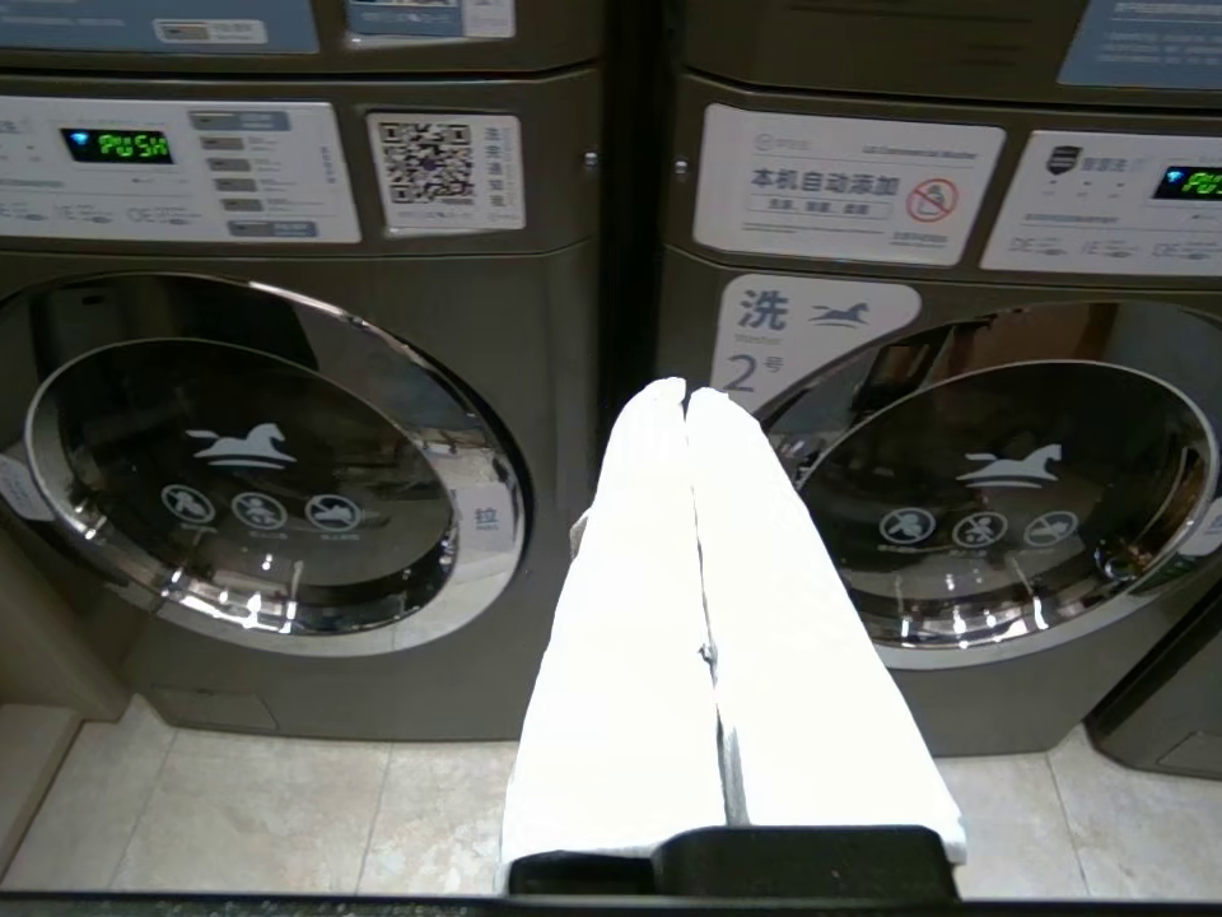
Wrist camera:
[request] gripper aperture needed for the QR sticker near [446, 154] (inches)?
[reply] 4in.
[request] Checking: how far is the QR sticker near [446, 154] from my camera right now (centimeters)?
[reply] 59cm.
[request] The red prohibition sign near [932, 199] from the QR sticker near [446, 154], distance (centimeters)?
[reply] 34cm.
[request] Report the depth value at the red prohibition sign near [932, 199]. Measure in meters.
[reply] 0.59m.
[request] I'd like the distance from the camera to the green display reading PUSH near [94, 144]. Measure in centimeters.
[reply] 58cm.
